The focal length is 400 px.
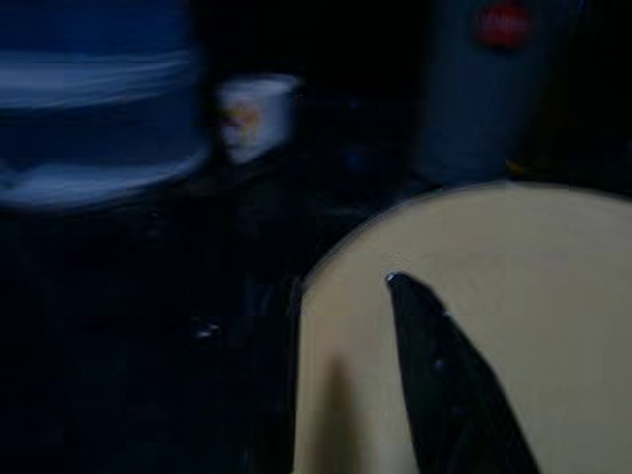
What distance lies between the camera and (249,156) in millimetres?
465

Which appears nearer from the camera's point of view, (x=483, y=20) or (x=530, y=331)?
(x=530, y=331)

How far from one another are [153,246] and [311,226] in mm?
134

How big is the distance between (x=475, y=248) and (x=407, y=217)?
0.033m

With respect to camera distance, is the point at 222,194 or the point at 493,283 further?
the point at 222,194

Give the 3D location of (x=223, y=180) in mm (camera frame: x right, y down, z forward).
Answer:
(-103, -56, 423)

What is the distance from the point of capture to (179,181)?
412 millimetres

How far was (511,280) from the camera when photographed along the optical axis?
0.567 ft

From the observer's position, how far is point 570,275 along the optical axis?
173mm

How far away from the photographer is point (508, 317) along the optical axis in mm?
165

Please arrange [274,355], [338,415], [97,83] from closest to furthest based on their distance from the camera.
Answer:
[274,355] → [338,415] → [97,83]

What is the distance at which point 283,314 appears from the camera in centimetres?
8.2

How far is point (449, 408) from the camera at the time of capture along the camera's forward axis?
0.069 meters

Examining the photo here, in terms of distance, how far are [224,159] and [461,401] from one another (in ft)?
1.407

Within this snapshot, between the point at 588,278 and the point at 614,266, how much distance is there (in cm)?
1.6

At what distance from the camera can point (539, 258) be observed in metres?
0.177

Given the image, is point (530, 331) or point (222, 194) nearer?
point (530, 331)

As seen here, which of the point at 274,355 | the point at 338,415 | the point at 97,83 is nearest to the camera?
the point at 274,355

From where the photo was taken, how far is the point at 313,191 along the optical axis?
41.8 centimetres

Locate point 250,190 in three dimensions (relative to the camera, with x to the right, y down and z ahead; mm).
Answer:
(-73, -44, 410)

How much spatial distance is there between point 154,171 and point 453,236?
0.322m

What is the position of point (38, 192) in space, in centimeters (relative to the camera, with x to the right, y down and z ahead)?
(-26.3, -3.8, 36.8)

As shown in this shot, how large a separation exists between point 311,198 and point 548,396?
0.292 meters
